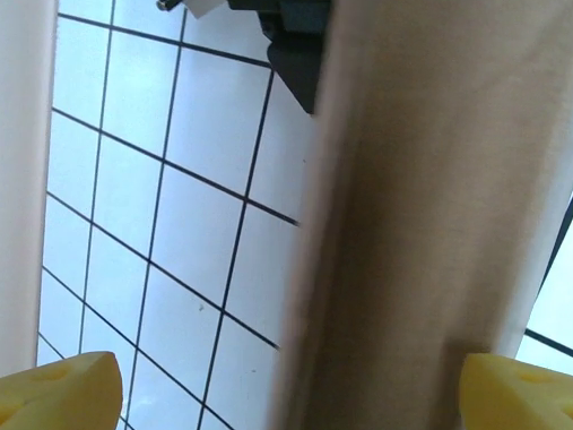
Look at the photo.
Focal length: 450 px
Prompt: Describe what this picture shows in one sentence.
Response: A close-up, tilted view shows a blurry tan surface in front of a white tiled floor with dark grout lines, with yellow gripper fingers at the bottom corners and a black object at the top.

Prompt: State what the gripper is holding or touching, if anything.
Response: Nothing clearly held; a tan object is between the fingers

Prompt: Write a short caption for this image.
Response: Blurry tan object above white floor tiles

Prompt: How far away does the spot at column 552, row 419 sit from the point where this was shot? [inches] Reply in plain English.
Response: Approximately 2.6 inches.

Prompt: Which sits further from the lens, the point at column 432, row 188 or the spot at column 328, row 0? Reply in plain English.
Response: The spot at column 328, row 0.

